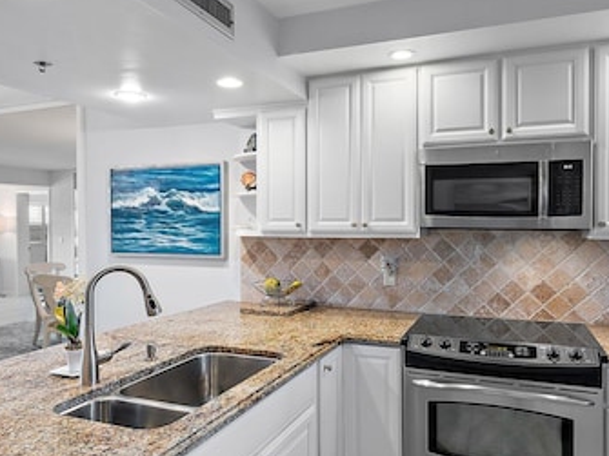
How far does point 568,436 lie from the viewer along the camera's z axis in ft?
6.85

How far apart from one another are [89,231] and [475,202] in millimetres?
2980

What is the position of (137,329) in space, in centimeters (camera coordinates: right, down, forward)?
(-83, 51, 259)

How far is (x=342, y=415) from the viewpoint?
2478 millimetres

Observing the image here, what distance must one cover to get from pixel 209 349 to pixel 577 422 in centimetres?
157

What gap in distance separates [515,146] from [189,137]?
225cm

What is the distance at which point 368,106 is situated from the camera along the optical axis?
2.74 metres

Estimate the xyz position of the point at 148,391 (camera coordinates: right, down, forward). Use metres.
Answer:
(-0.58, 0.61, 1.93)

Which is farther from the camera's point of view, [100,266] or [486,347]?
[100,266]

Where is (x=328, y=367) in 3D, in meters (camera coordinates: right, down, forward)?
(0.11, 0.63, 2.31)

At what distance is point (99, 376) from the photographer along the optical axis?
1.76 meters

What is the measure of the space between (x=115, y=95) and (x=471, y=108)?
6.44 feet

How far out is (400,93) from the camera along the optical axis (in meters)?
2.66

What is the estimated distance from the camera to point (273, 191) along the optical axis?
9.88ft

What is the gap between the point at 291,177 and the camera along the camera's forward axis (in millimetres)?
2965

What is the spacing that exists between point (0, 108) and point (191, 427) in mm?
4322

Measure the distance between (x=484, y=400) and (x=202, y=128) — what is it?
2.53m

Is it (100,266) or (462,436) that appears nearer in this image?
(462,436)

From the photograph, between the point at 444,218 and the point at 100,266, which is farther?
the point at 100,266

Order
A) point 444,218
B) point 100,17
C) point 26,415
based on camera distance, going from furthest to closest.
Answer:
point 444,218 > point 100,17 > point 26,415

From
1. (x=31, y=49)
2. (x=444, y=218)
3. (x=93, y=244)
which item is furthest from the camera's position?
(x=93, y=244)

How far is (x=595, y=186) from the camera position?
2.29m

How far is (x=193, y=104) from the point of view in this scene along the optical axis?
122 inches
